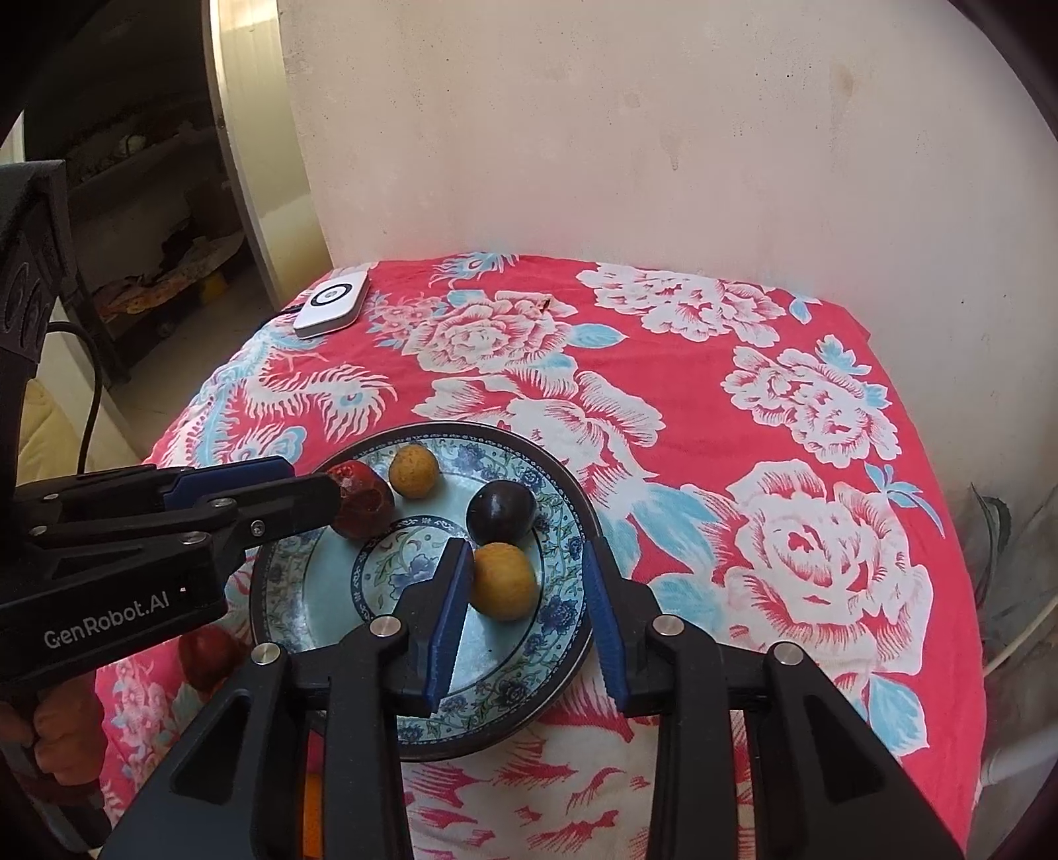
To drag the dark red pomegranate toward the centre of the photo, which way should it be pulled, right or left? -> Right
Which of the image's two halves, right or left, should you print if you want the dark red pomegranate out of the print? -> Right
